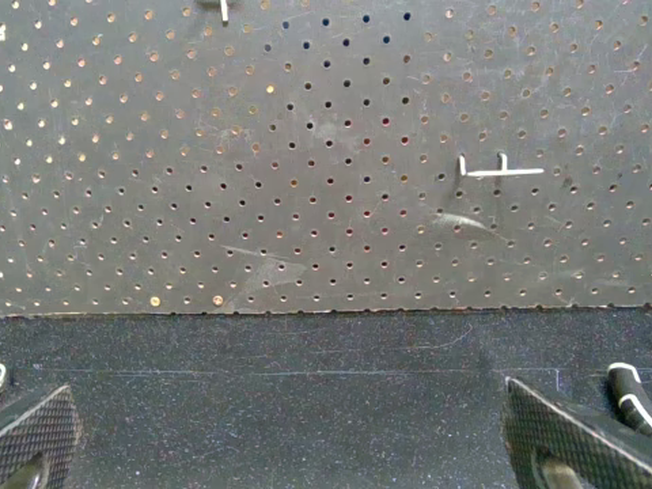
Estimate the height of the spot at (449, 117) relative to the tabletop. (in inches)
Roughly 5.7 in.
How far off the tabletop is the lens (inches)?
Roughly 9.1 in.
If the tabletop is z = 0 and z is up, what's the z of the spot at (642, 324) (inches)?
Roughly 0.0 in.
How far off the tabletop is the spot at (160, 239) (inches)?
Roughly 2.6 in.
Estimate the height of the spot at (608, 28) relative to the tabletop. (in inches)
Roughly 7.6 in.
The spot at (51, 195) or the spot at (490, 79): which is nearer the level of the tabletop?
The spot at (51, 195).
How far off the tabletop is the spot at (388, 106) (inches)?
Roughly 6.0 in.
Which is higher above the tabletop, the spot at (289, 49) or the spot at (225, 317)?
The spot at (289, 49).
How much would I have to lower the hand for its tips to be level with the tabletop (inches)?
Roughly 5.9 in.
